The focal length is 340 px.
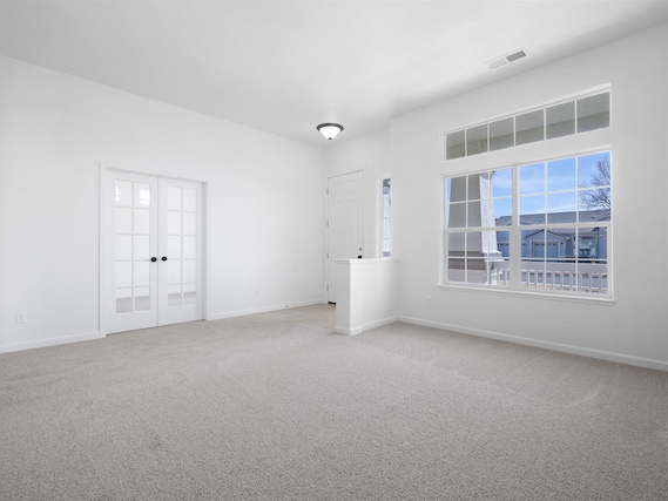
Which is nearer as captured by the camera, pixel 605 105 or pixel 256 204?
pixel 605 105

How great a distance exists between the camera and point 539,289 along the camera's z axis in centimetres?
385

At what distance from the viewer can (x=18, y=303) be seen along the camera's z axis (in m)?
3.82

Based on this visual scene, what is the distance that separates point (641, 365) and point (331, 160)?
5547 mm

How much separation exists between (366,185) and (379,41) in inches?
117

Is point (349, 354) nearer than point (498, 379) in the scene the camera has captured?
No

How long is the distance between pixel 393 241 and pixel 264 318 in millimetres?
2341

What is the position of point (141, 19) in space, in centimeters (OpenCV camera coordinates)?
(-170, -205, 313)

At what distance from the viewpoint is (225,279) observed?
5560 mm

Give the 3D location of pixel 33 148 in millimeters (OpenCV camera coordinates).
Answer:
(-3291, -1121, 3908)

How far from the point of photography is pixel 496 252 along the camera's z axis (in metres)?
4.29

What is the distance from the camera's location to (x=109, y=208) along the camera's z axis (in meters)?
4.52

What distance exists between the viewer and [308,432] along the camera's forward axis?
2064mm

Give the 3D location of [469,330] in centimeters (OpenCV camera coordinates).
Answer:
(173, 102, 434)

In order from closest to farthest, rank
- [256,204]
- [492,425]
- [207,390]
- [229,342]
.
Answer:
[492,425] < [207,390] < [229,342] < [256,204]

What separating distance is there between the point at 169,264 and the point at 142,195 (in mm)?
1019

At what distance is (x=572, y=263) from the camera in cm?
362

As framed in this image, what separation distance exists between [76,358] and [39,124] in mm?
2608

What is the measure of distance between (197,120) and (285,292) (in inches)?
125

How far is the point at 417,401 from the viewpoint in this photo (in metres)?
2.46

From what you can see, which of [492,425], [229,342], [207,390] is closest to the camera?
[492,425]

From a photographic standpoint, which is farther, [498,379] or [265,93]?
[265,93]

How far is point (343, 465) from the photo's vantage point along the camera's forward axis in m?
1.75
